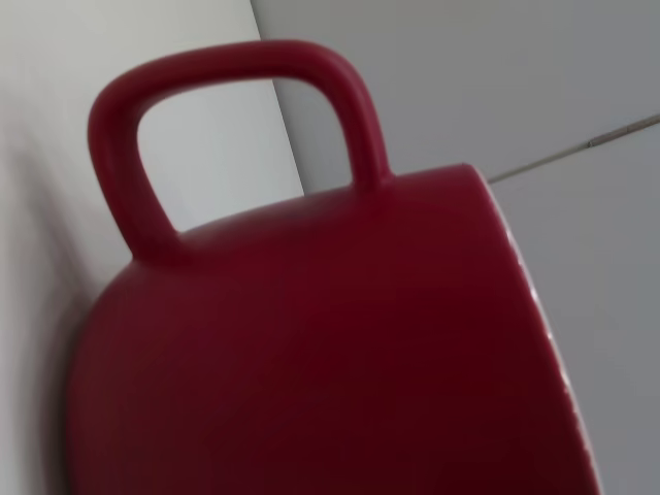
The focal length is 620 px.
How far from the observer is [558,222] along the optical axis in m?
0.450

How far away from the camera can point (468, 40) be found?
43.5cm

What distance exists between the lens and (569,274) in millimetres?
458

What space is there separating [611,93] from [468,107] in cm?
9.2

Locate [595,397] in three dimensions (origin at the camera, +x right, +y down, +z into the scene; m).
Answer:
(0.194, 0.112, 0.474)

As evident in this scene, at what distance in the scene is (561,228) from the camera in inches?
17.75

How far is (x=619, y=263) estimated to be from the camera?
44.7cm

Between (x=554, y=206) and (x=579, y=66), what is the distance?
9.6 cm

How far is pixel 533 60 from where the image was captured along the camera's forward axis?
16.83 inches

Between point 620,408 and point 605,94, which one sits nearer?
point 605,94

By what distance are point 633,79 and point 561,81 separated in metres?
0.045

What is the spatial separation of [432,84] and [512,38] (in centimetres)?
6.0

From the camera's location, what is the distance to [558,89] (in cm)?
42.7

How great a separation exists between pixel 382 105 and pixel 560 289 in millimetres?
188

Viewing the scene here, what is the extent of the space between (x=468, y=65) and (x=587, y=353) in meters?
0.228

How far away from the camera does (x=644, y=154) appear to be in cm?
42.4

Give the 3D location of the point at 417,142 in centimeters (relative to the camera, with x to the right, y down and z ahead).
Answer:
(5.9, -7.8, 45.8)

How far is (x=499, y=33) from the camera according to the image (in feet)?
1.408

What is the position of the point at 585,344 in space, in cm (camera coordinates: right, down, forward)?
(18.4, 7.1, 46.7)
